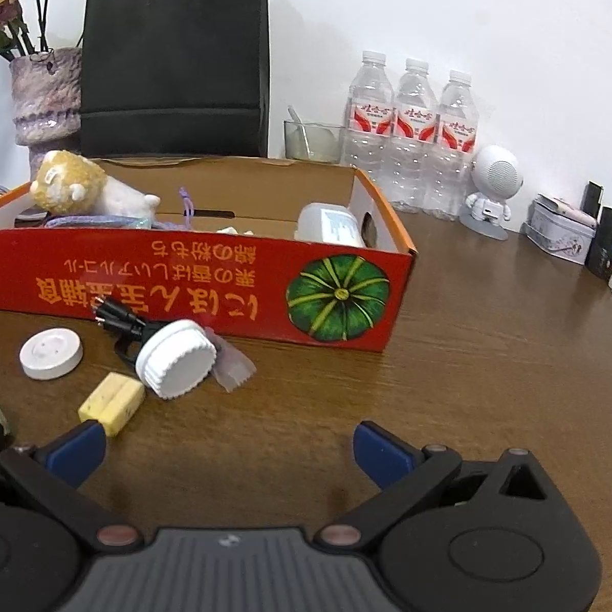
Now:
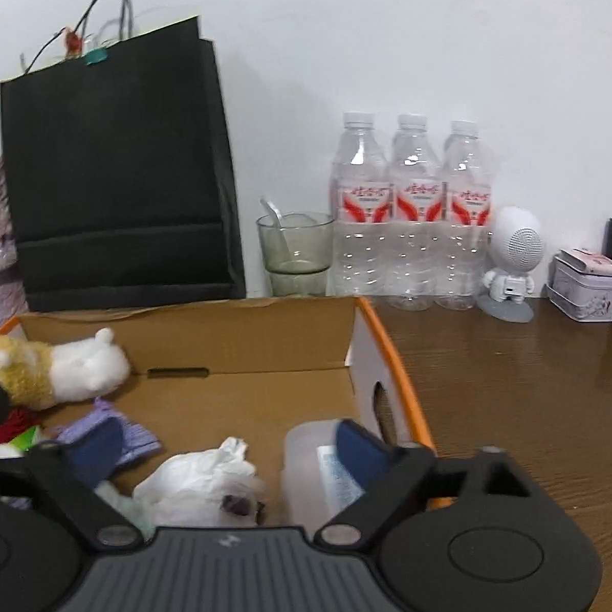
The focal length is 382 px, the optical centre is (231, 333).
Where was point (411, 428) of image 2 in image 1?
[384, 216]
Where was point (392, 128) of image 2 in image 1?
[400, 69]
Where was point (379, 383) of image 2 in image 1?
[368, 213]
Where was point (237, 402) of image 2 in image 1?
[255, 233]
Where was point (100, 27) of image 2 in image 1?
out of view
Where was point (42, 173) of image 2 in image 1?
[115, 60]
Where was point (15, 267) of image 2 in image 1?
[74, 135]
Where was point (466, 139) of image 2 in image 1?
[460, 85]
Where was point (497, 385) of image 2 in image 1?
[465, 261]
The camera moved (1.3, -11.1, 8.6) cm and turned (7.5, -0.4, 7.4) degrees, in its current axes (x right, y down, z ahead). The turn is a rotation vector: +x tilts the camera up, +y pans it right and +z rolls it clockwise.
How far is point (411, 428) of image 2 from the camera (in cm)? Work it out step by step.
Match in image 1: (384, 216)
Lens distortion: too large to triangulate
Depth by eye: about 17.0 cm
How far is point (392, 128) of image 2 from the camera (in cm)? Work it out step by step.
Match in image 1: (400, 69)
Lens distortion: too large to triangulate
Depth by eye: about 36.2 cm
